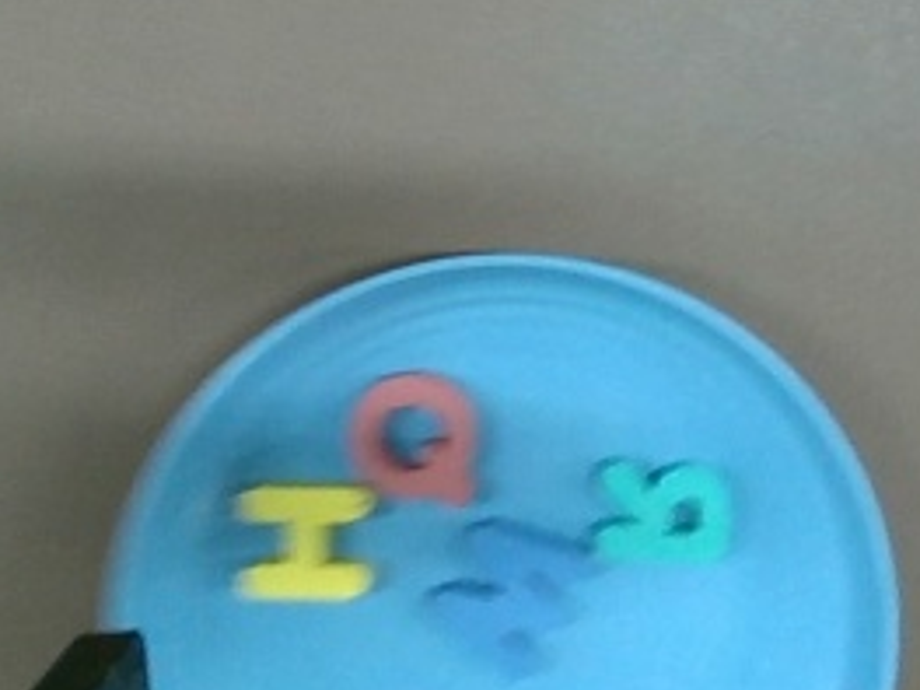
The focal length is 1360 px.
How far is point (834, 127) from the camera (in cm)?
36.3
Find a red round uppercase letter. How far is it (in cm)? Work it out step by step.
Position in the image: (442, 474)
Edge pixels: (350, 433), (476, 442)
Apparent span = sqrt((476 - 350)^2 + (442 - 433)^2) = 126 px
Real span ≈ 3.3 cm
Depth = focal length * real span / apparent span = 1360 * 3.3 / 126 = 35.6 cm
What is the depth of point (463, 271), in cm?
33.9
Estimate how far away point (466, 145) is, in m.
0.36
